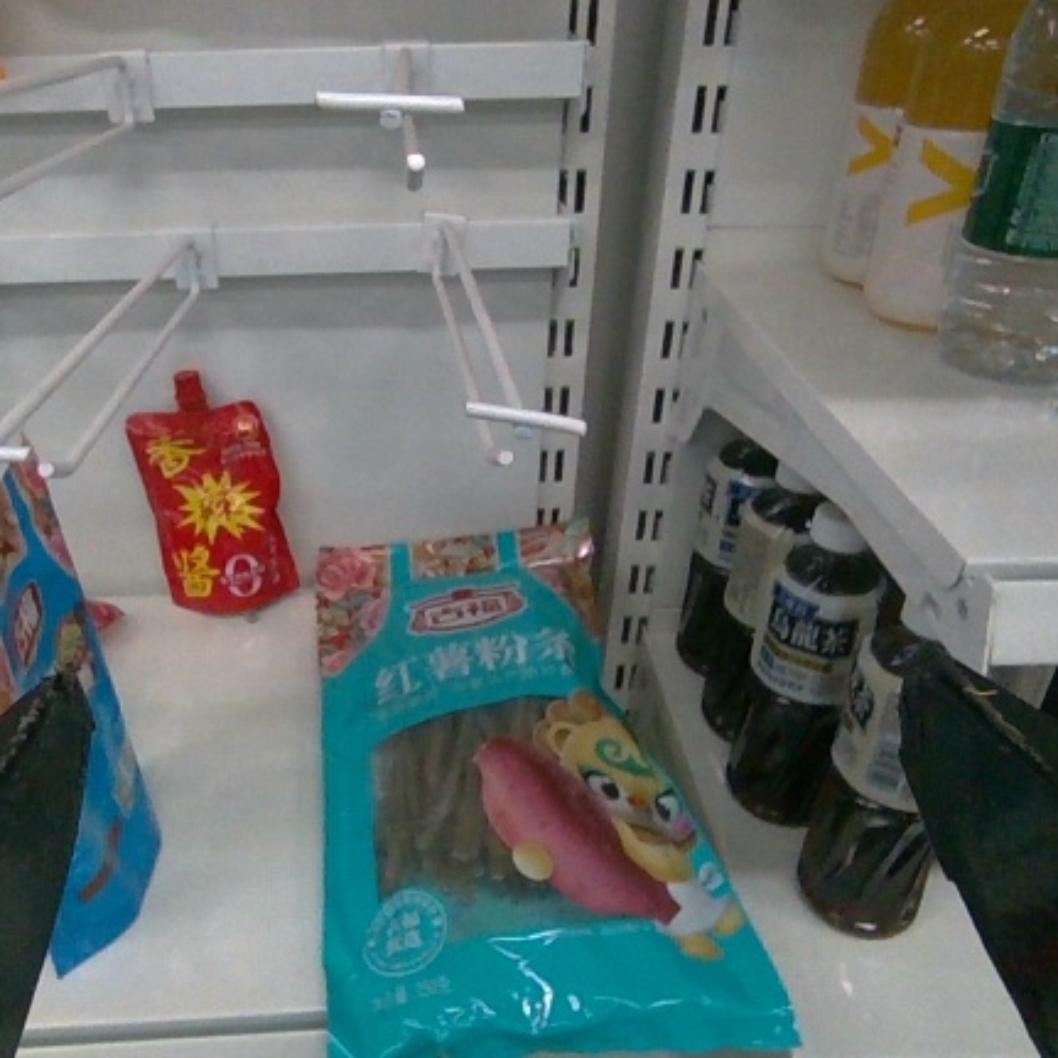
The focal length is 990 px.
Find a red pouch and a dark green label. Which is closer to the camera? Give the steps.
Red pouch: at (207, 457), depth ≈ 68.2 cm
Dark green label: at (1051, 185), depth ≈ 41.8 cm
Depths: 41.8 < 68.2
Closer to the camera: dark green label
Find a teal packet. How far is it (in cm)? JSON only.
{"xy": [529, 892], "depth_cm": 46.1}
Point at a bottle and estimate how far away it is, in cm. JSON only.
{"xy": [828, 585], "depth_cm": 53.8}
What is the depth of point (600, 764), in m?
0.532
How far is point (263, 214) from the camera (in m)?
0.603
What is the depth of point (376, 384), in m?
0.677
